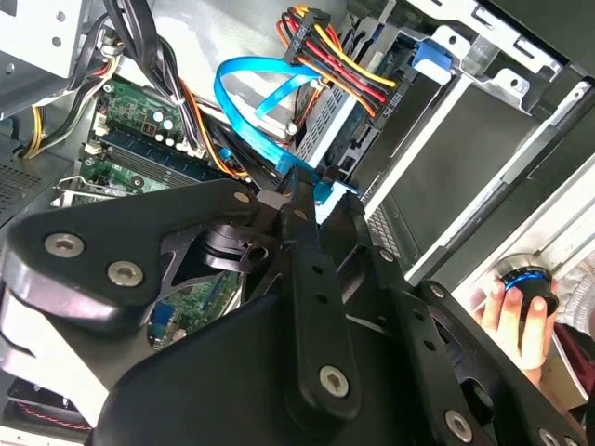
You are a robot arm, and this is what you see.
**Could you tell me how far apart the point at (502, 428) and the point at (235, 251) really are?**
7.8 centimetres

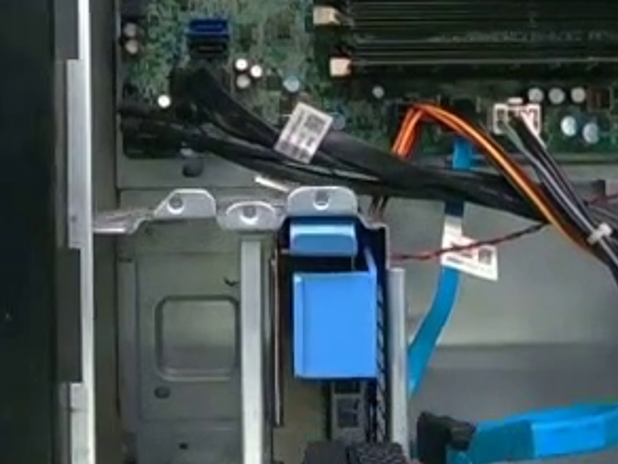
**Could you tell me how far apart the point at (477, 181) and the point at (600, 460) really are?**
15.7 centimetres

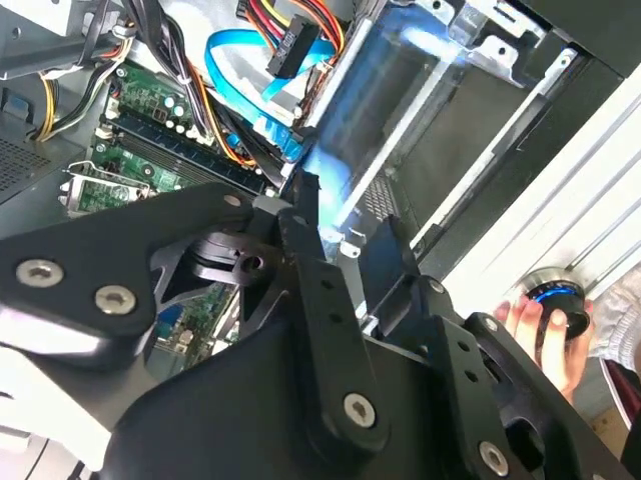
**Could you tell me how far apart the point at (565, 404) and the point at (515, 16) really are?**
14.4 centimetres

